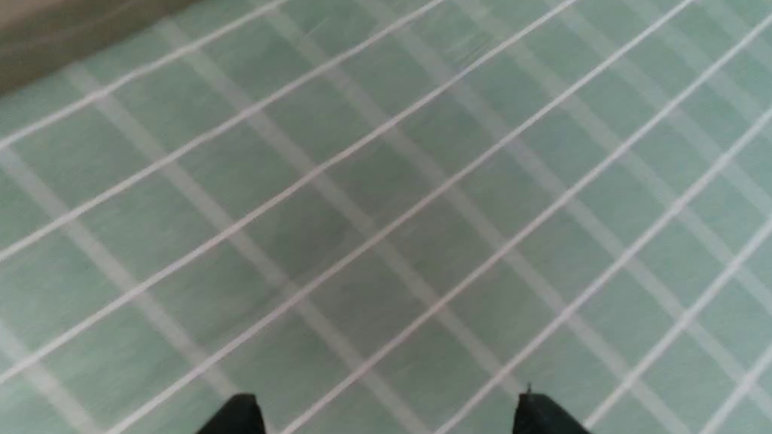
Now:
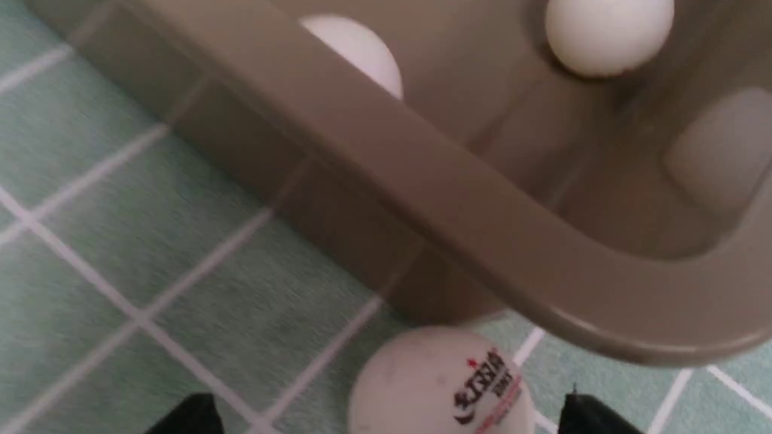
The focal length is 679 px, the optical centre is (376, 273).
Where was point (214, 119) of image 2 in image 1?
out of view
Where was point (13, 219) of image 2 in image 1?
out of view
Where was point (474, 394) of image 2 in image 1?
out of view
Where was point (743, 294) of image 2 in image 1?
out of view
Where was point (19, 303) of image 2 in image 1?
out of view
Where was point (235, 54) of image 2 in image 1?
out of view
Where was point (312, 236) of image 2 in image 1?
out of view
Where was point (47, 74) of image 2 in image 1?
out of view
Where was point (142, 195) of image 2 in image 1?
out of view
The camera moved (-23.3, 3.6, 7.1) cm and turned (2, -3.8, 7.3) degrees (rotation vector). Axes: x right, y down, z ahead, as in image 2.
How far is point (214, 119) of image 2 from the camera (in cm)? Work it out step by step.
Match in image 1: out of view, so can't triangulate
Estimated depth ~ 16.2 cm
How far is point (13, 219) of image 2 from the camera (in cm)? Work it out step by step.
Match in image 1: out of view, so can't triangulate
Estimated depth ~ 18.0 cm
